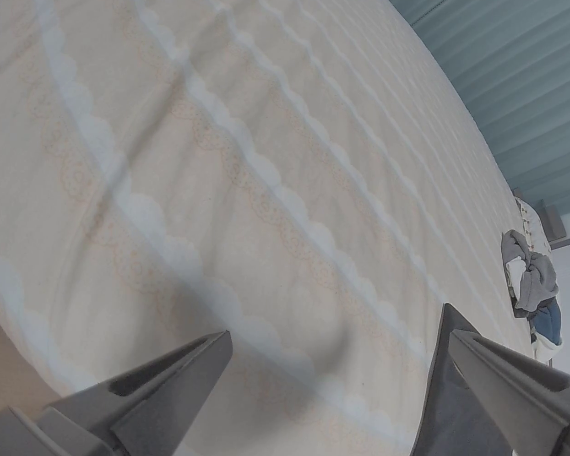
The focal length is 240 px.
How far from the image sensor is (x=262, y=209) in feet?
0.474

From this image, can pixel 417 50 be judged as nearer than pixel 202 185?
No

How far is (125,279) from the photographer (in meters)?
0.098

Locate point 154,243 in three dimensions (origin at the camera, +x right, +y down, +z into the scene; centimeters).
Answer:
(-6.2, 0.7, 11.0)

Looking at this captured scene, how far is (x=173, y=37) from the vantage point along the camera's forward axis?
0.143 metres

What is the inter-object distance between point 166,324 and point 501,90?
1.717 metres

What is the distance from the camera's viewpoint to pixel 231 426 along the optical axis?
0.321ft

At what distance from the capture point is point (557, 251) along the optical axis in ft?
2.854

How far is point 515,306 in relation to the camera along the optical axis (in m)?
0.391

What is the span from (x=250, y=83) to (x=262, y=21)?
106 millimetres

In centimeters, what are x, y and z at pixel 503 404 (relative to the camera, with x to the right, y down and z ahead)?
(6.0, 5.4, 4.0)

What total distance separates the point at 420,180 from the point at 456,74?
1.378m

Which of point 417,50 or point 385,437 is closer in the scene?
point 385,437

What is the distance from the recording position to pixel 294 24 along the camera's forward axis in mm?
228

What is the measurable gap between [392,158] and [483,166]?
0.650 metres

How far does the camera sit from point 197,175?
0.130 meters

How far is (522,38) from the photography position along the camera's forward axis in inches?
24.70

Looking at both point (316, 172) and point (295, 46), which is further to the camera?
point (295, 46)

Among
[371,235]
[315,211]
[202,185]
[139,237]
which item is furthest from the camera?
[371,235]

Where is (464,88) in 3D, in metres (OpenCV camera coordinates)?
(1.033, -0.850, 1.018)

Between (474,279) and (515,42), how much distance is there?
58.01 inches

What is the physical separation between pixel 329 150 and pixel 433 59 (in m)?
1.105

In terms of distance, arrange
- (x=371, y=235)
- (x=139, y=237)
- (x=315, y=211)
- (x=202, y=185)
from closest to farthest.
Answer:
(x=139, y=237), (x=202, y=185), (x=315, y=211), (x=371, y=235)
